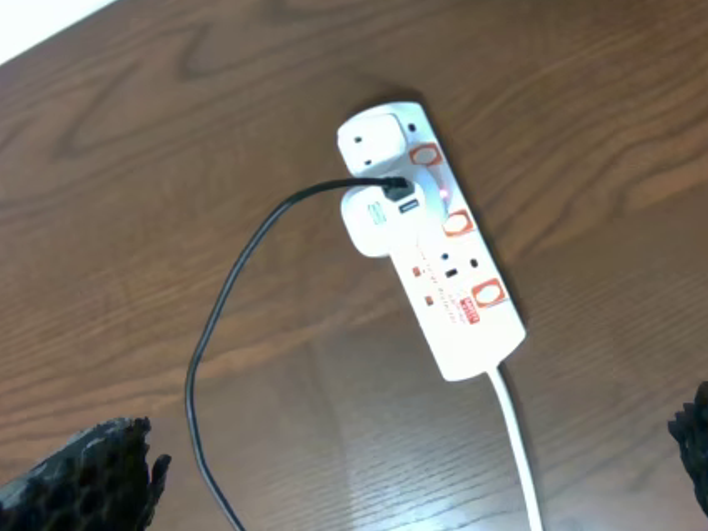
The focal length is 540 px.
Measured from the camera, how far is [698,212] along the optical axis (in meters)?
0.364

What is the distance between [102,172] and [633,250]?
445mm

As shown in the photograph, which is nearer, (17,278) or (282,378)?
(282,378)

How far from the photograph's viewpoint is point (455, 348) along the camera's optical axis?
378mm

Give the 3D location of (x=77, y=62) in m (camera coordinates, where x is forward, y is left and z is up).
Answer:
(0.505, 0.252, 0.186)

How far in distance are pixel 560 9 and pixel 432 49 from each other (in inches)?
4.00

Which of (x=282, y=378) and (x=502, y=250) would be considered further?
(x=282, y=378)

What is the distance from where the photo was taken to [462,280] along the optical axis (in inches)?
14.95

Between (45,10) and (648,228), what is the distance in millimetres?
535

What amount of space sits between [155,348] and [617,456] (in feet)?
1.214

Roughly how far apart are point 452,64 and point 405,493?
13.04 inches

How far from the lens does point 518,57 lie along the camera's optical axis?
0.402 metres

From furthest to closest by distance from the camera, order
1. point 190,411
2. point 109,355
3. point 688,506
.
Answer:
1. point 109,355
2. point 190,411
3. point 688,506

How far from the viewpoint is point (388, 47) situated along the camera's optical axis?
0.428 metres

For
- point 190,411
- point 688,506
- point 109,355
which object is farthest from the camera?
point 109,355

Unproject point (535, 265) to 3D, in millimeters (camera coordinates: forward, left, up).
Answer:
(392, -135, 0)

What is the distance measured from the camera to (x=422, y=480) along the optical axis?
1.327 ft

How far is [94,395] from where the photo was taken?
18.94 inches

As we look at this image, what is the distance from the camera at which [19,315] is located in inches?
19.90

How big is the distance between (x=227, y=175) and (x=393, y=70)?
16.2 centimetres

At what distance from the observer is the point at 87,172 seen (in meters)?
0.495

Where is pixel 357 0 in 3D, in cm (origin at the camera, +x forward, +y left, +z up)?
(43.7, -0.3, 21.8)

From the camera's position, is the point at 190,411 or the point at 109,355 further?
the point at 109,355
